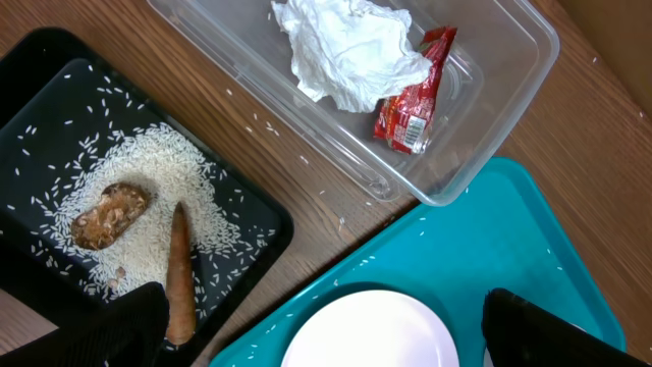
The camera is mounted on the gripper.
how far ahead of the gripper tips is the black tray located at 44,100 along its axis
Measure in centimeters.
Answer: 22.4 centimeters
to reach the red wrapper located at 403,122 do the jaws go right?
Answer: yep
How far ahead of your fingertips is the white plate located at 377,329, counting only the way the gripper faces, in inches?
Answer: 6.6 inches
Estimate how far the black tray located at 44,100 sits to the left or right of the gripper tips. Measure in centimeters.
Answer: 25.2 centimeters left
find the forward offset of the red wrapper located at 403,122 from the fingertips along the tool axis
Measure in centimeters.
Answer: 25.7 centimeters
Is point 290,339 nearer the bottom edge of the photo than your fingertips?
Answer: yep
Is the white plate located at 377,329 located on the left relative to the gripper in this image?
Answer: nope
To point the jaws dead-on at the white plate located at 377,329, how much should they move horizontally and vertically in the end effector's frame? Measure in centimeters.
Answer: 5.2 centimeters right, 21.1 centimeters down
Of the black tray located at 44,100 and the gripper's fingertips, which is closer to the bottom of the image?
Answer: the gripper's fingertips
